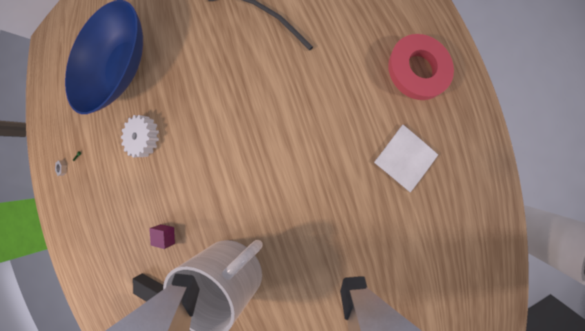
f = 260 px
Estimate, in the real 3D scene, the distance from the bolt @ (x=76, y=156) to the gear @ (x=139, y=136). 181 mm.
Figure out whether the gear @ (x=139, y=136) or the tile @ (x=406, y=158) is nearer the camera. The tile.
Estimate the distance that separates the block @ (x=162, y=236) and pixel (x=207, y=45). 244 mm.
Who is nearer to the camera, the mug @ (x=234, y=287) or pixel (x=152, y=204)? The mug @ (x=234, y=287).
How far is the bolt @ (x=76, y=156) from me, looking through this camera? 342 mm.
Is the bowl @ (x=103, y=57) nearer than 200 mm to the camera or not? No.
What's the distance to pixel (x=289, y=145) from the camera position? 279 mm.
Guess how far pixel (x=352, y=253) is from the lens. 269 mm.
